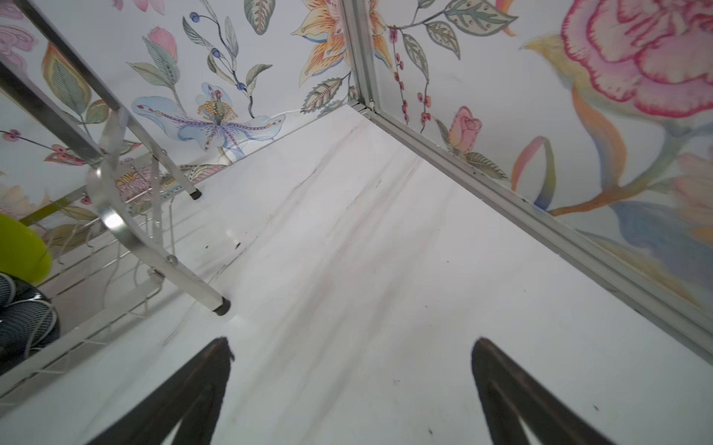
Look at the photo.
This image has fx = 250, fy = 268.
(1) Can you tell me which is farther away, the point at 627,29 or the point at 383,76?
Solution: the point at 383,76
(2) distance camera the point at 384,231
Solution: 27.8 centimeters
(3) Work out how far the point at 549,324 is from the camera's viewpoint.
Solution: 18.6 centimeters
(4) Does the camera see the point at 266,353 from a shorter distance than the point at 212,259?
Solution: yep
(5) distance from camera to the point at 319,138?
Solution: 43.8 centimeters
